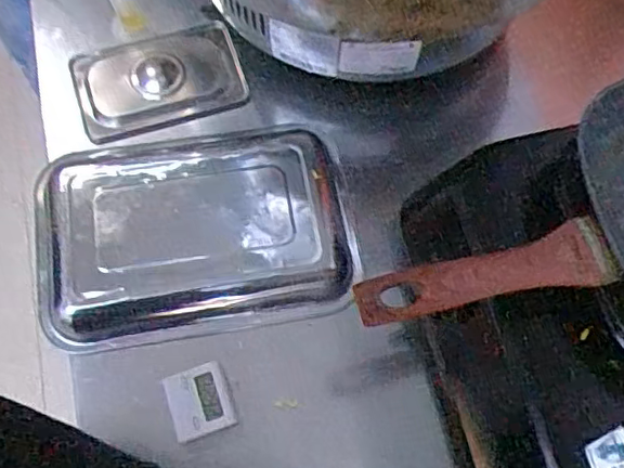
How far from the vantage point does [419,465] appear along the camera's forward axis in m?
0.577

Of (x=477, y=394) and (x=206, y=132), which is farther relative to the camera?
(x=206, y=132)

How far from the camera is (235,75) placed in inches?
26.03

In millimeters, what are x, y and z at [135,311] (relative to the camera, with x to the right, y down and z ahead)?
(-155, 68, 569)

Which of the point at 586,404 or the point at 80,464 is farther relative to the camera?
the point at 586,404

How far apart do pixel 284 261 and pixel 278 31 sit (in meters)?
0.204

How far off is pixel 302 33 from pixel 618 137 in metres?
0.269

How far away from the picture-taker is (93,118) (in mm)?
639

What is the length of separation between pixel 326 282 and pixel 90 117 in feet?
0.932

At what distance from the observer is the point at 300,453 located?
23.30 inches

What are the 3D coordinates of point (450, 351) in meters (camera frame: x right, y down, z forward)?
(0.117, 0.100, 0.549)

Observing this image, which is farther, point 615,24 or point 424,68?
point 615,24

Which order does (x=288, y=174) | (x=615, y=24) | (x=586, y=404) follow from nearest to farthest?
(x=586, y=404), (x=288, y=174), (x=615, y=24)

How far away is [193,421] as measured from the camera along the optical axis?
1.786 feet

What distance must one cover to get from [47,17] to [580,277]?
0.578 metres

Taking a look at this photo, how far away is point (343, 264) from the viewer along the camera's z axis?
587mm

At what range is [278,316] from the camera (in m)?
0.590

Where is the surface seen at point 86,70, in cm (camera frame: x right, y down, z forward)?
(-22.8, -16.5, 65.3)

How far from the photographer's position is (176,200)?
0.590m

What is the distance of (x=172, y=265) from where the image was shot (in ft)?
1.872

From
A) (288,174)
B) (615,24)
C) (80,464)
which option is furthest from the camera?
(615,24)

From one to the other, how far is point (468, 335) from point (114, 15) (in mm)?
459

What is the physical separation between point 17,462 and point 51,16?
0.499 metres
